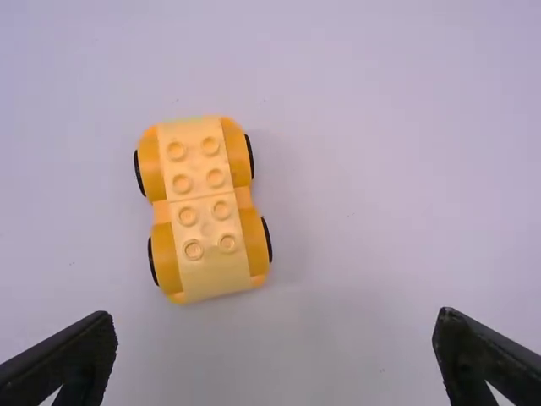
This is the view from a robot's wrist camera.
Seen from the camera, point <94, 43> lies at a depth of 203 mm.
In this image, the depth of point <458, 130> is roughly 230 mm.
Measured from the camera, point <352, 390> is 188 mm away.
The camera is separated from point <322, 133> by 214 mm.
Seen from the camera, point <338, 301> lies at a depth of 196 mm.
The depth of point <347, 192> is 209 mm.
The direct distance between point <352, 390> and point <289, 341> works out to 46 mm.
